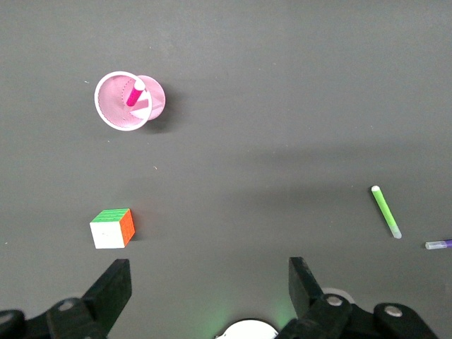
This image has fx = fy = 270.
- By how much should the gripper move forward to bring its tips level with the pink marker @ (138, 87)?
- 25.3 centimeters
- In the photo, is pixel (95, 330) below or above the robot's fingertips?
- Below
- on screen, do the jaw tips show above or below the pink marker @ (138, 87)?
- Below
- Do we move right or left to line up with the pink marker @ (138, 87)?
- Left
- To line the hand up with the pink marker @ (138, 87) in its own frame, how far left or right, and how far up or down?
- 12.2 centimeters to the left and 16.5 centimeters up
